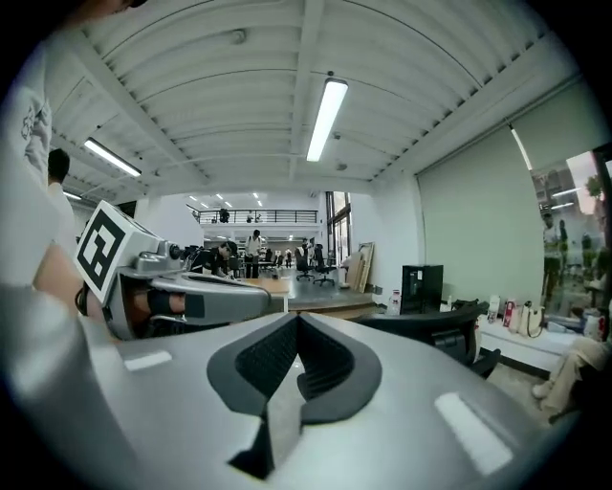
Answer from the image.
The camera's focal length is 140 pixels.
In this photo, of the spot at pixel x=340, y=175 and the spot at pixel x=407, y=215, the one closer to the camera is the spot at pixel x=407, y=215.
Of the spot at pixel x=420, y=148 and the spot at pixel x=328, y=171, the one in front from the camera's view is the spot at pixel x=420, y=148.
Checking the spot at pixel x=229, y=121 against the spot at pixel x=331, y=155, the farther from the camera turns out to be the spot at pixel x=331, y=155.
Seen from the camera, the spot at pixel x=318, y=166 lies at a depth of 2.61 m.
